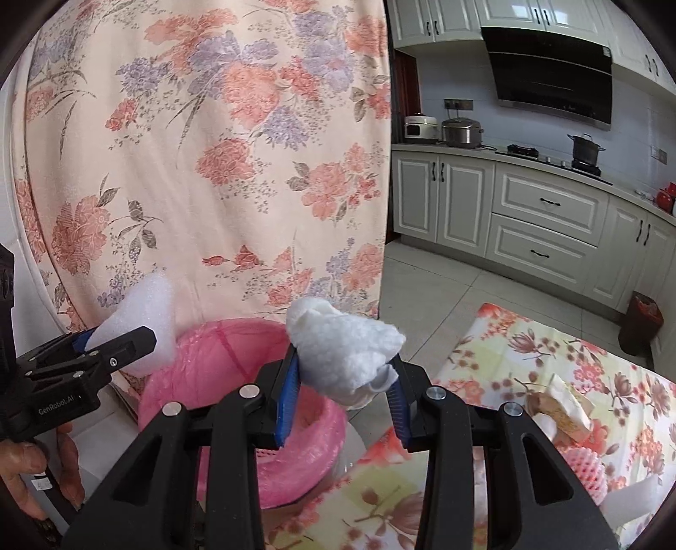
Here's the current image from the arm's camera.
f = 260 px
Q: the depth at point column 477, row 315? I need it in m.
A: 0.404 metres
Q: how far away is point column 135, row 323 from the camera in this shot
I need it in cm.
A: 14.8 centimetres
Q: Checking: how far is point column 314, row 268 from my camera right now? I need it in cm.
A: 51.7 centimetres
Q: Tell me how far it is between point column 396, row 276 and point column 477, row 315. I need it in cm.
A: 127.6 centimetres
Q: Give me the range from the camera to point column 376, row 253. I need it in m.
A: 0.638 metres
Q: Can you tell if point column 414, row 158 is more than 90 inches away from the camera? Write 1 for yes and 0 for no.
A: 0
